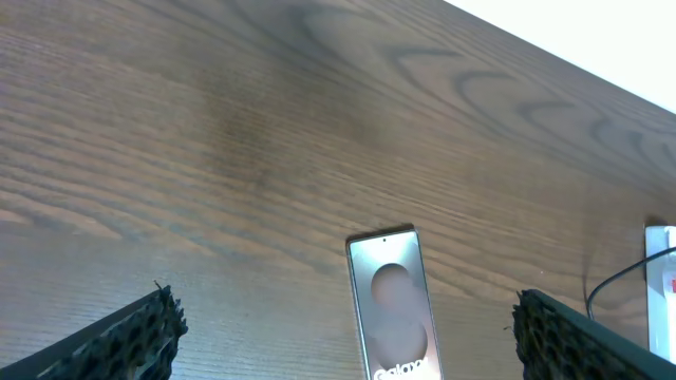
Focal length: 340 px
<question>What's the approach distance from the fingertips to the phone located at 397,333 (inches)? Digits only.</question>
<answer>6.7</answer>
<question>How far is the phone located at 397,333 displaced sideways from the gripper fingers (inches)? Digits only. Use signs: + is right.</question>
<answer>+2.2</answer>
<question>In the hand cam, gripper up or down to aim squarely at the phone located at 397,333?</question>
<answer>down</answer>
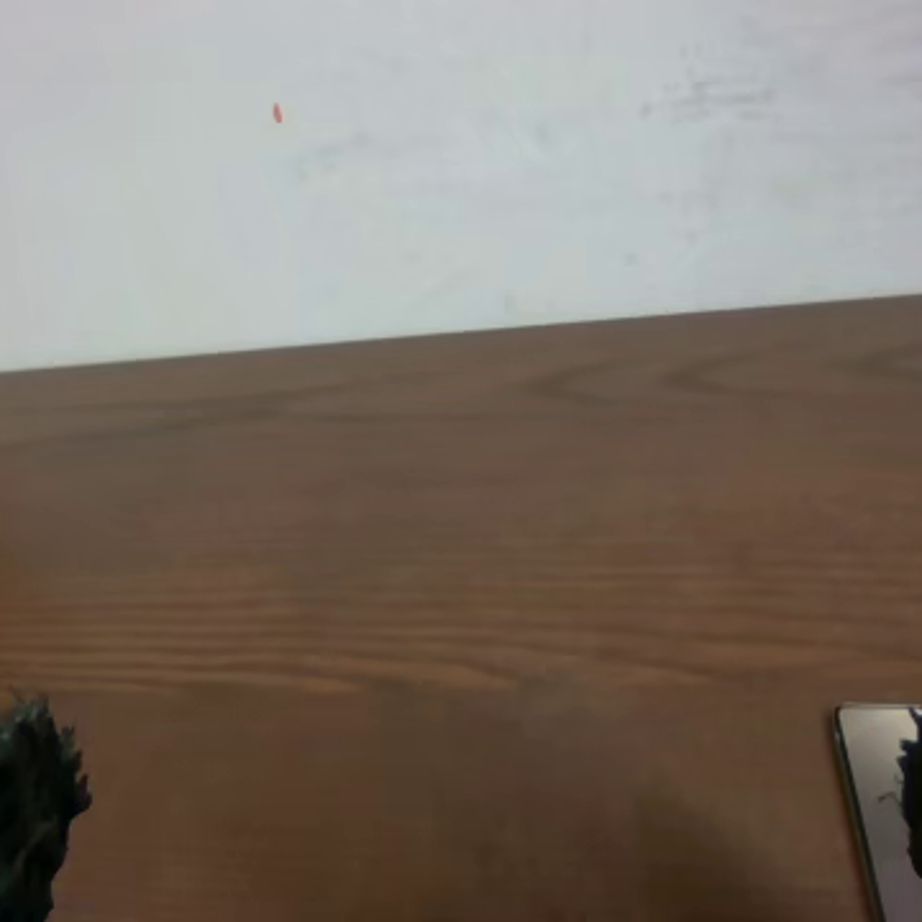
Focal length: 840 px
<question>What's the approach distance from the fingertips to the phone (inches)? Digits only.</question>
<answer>5.5</answer>
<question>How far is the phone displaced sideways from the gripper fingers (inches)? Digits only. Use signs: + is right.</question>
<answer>+5.3</answer>
